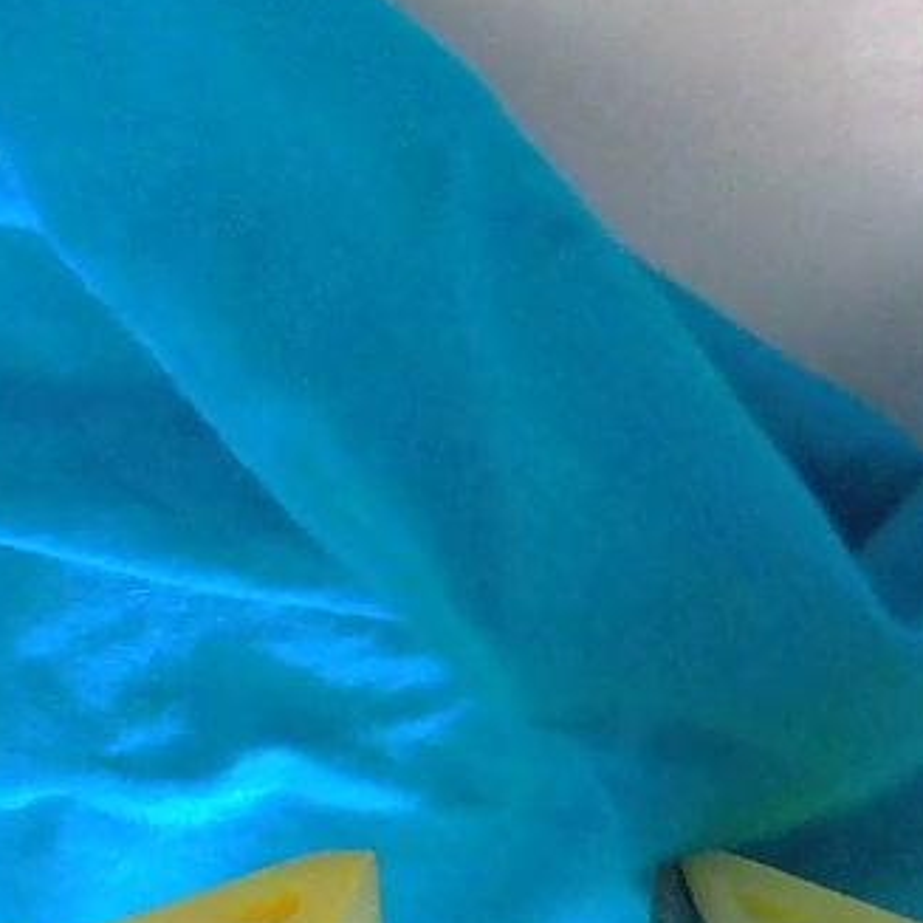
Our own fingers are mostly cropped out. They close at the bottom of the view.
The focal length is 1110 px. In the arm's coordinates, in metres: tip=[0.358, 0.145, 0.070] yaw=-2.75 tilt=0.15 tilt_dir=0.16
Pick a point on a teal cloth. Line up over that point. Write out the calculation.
Teal cloth: at (167, 472)
Going straight down, the gripper lands at: (578, 602)
Error right in the picture: about -0.049 m
Error up in the picture: about 0.017 m
Picture right, in the arm's axes = (cos(yaw), sin(yaw)) = (cos(-2.75), sin(-2.75)) = (-0.924, -0.382)
Picture up, in the arm's axes = (-sin(yaw), cos(yaw)) = (0.382, -0.924)
Move = error right * picture right + error up * picture up = -0.049 * (-0.924, -0.382) + 0.017 * (0.382, -0.924) = (0.052, 0.003) m
New position = tip + move = (0.358, 0.145) + (0.052, 0.003) = (0.410, 0.148) m
Distance to move = sqrt(0.052^2 + 0.003^2) = 0.052 m
Lined up before the move (within 0.02 m)? 0.052 >= 0.02, so no
